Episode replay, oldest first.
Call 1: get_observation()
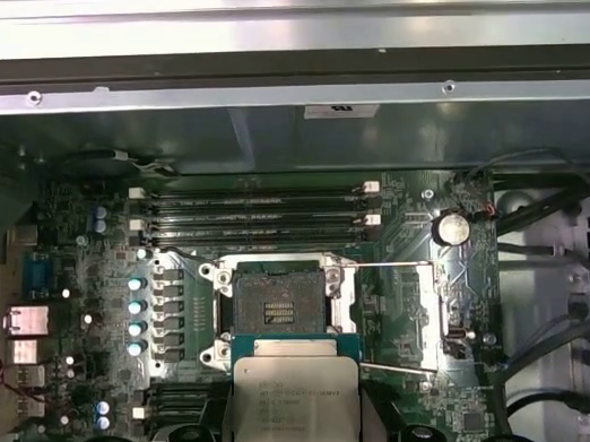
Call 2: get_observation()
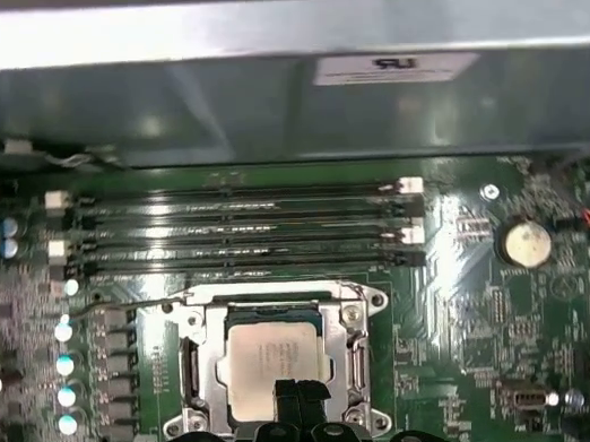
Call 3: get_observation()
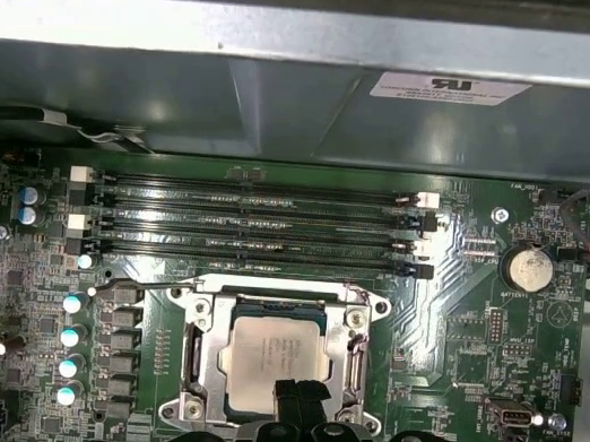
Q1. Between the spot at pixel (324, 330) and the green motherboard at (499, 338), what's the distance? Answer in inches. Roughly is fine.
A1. ~3 inches

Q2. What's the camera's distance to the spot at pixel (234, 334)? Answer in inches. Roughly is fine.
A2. ~8 inches

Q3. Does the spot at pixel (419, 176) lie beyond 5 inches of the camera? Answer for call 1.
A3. Yep

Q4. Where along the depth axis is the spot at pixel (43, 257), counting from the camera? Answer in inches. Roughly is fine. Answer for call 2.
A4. ~8 inches

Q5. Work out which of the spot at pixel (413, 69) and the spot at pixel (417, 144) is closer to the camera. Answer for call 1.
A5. The spot at pixel (413, 69)

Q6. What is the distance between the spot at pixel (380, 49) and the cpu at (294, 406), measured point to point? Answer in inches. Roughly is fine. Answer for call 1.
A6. ~5 inches

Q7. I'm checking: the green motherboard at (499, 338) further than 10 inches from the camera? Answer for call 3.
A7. Nope

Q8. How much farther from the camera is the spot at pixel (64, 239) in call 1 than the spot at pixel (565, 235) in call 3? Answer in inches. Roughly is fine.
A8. 3 inches

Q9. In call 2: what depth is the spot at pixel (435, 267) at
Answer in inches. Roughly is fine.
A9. ~8 inches

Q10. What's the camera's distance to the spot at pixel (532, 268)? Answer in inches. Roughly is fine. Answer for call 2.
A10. ~8 inches

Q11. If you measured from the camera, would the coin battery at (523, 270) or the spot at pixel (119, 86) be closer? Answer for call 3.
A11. The spot at pixel (119, 86)

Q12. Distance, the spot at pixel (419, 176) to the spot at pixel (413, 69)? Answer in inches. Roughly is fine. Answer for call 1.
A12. ~6 inches

